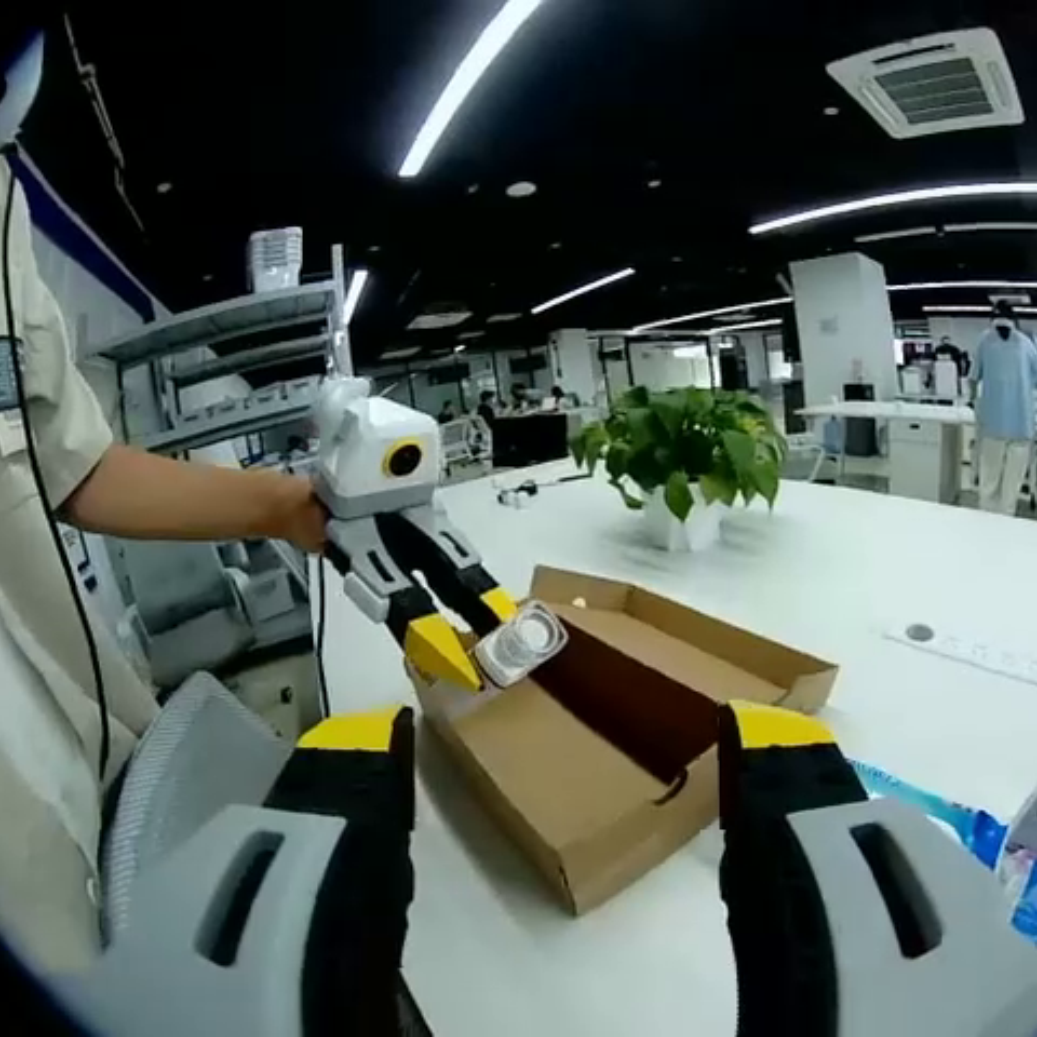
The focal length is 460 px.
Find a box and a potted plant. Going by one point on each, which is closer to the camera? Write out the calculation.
Box: at (588, 757), depth ≈ 35.5 cm
Potted plant: at (698, 448), depth ≈ 69.5 cm
Compare the depths: 35.5 < 69.5
Answer: box
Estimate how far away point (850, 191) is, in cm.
256.0
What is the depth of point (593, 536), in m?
0.947
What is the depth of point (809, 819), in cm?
5.2
